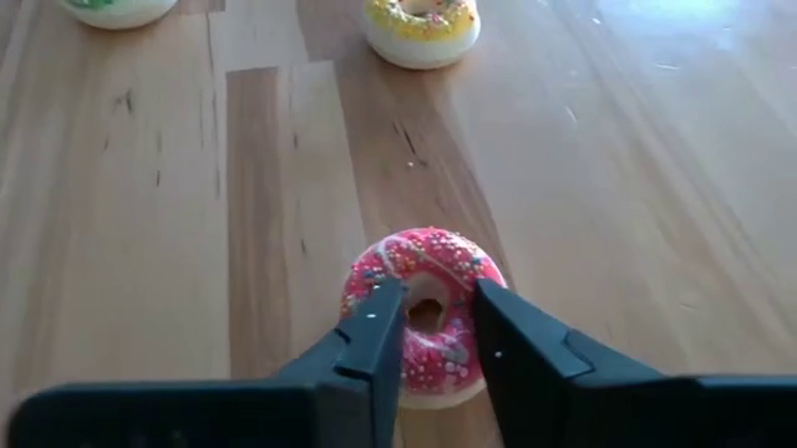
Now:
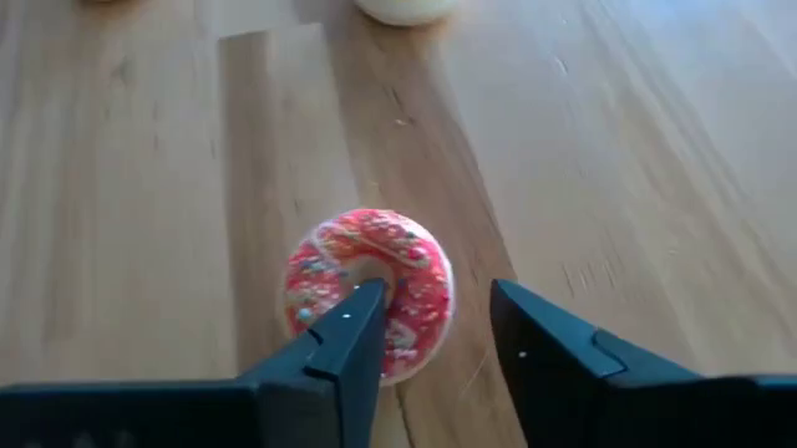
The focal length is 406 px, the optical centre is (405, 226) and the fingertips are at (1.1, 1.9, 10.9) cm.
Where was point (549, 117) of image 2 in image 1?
[560, 166]
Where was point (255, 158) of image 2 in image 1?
[257, 194]
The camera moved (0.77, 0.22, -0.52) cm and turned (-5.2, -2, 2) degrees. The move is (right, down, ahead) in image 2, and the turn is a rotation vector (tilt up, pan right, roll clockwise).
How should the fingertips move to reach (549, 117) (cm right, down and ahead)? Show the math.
In image 1: (560, 166)
Lens distortion: small
With the camera's turn undone = (560, 166) rotated by (5.2, 2, -2) degrees = (577, 121)
Parallax in x = 577 - 549 = 28 px
Pixels from centre = 577 - 405 = 172 px
Depth = (focal length * move right - pixels from centre * move ahead) / parallax = (406 * 0.77 - 172 * (-0.52)) / 28 = (312.62 - (-89.44)) / 28 = 402.06 / 28 = 14.4 cm
Right of the camera = (x - centre x) * depth / focal length = (549 - 405) * 14.4 / 406 = 5.1 cm
Down from the camera = (y - centre y) * depth / focal length = (117 - 226) * 14.4 / 406 = -3.9 cm
From the fingertips = (right, down, depth) - fingertips = (5.1, -3.9, 14.4) - (1.1, 1.9, 10.9) = (4.0, -5.8, 3.5) cm
Between the fingers? no
